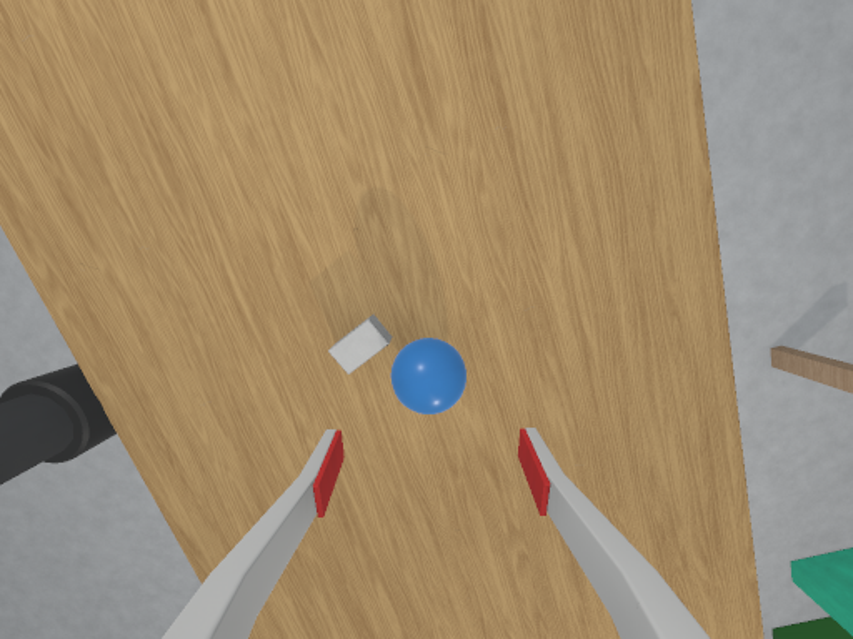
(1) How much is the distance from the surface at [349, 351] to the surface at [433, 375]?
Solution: 8.4 centimeters.
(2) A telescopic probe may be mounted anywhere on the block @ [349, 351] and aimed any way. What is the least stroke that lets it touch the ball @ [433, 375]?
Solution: 1.2 centimeters.
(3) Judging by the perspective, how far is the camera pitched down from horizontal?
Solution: 78°.
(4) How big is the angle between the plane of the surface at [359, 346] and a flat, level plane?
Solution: 0°.
